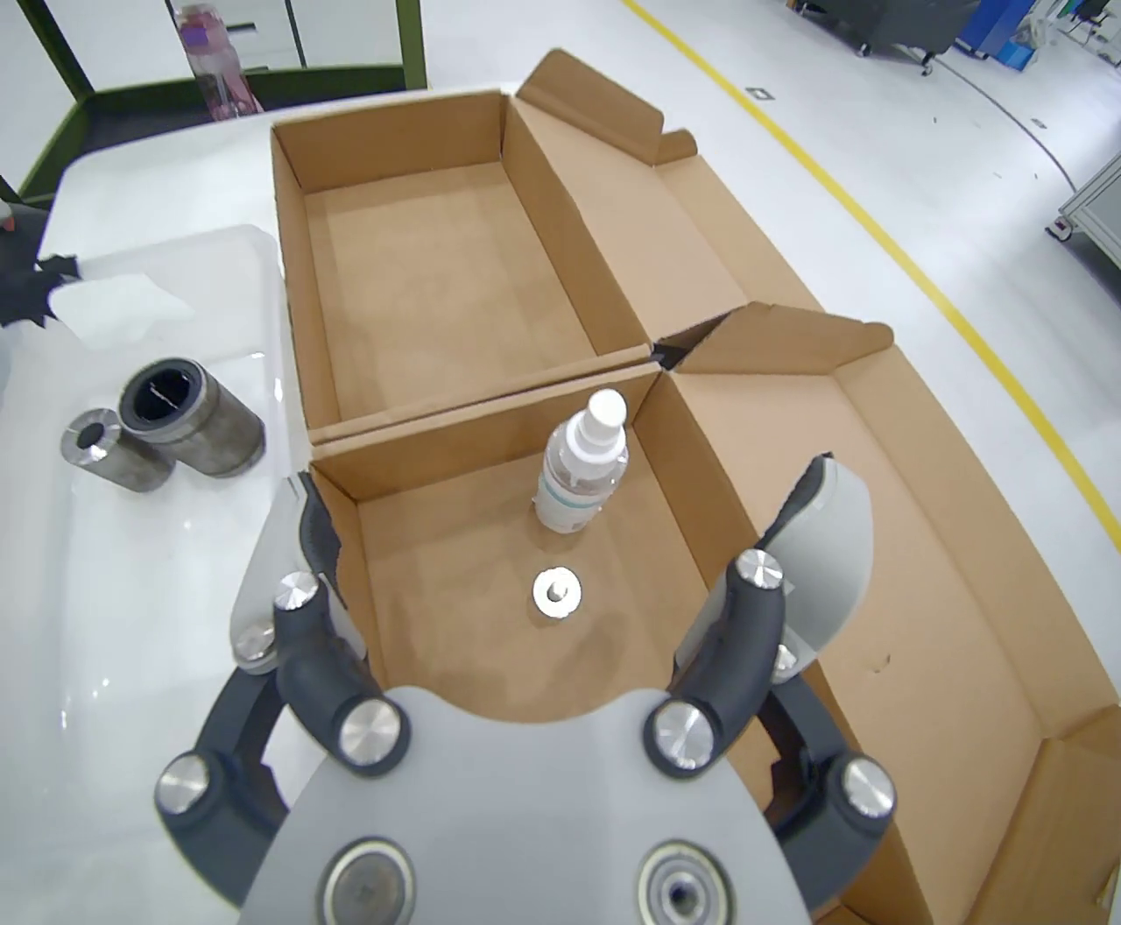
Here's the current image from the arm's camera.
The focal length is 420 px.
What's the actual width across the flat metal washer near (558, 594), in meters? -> 0.032 m
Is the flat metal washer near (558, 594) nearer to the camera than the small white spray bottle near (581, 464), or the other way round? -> The small white spray bottle
